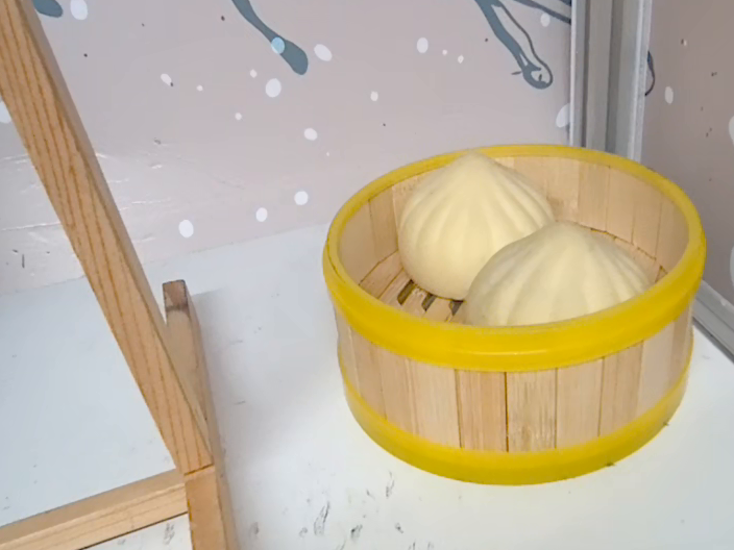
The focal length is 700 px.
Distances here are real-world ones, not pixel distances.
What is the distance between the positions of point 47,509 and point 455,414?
0.527 feet

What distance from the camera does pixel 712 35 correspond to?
39.3 centimetres

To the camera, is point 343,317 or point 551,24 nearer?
point 343,317

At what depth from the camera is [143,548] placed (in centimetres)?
26.8

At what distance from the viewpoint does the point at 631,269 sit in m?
0.262

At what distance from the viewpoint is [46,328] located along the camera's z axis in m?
0.412

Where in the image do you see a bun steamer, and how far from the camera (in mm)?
[514,313], 259 mm

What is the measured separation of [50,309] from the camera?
0.429m

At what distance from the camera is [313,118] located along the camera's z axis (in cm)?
50.0

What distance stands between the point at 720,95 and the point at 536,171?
130mm

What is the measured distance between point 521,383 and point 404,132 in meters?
0.301

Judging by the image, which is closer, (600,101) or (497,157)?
(497,157)

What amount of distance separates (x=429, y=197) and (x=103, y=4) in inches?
9.72

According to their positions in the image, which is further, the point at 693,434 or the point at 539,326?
the point at 693,434

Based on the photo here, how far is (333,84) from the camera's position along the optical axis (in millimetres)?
496

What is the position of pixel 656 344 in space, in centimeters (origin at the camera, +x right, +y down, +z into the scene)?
(10.8, 2.4, 24.9)

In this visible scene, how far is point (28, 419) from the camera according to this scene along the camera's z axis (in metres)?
0.347

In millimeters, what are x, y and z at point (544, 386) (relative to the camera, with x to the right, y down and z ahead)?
(65, 38, 244)
